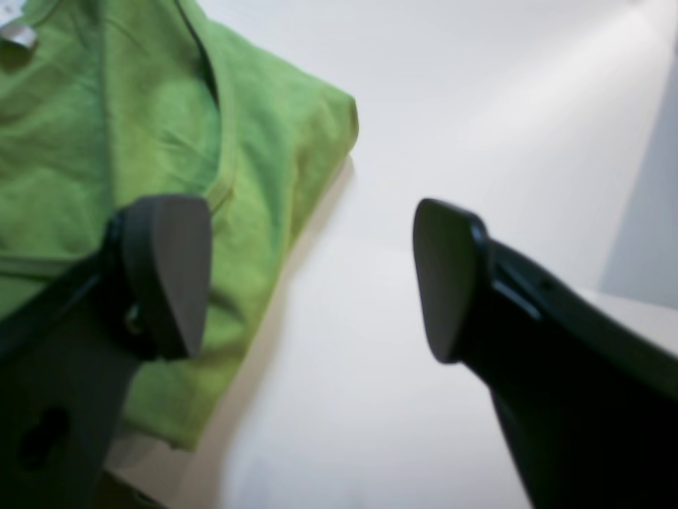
Checking: how far is point 446,50 from my camera right now?
32.9 cm.

Point 186,68 — depth?
19.2 cm.

Can you tell me which is farther away, point 647,121 or point 299,28?
Point 647,121.

Work out how much farther point 444,182 lies from the camera than point 361,237 does.
4.0 cm.

Guess how far point 328,40 is from the lens.
28.0 cm.

I need the actual distance from point 446,50 to point 299,28, not the on-screen one.
13.1 cm.

Point 647,121 from point 444,182, distance?
29.7 cm.

